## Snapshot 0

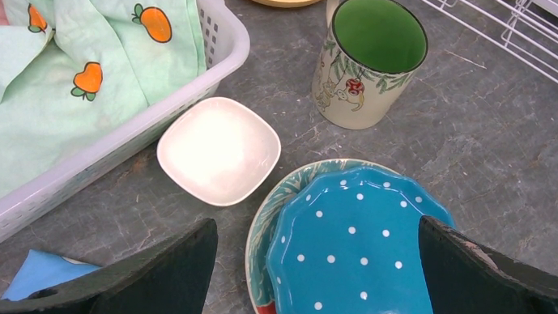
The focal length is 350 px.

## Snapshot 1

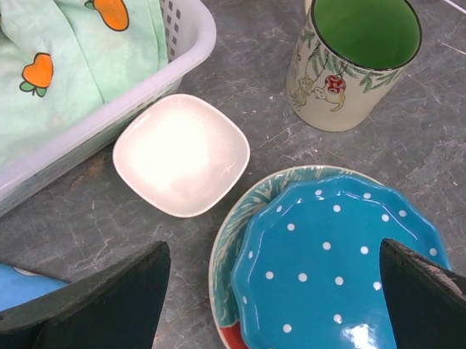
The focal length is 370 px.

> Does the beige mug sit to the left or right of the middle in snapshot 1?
right
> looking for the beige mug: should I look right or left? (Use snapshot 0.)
right
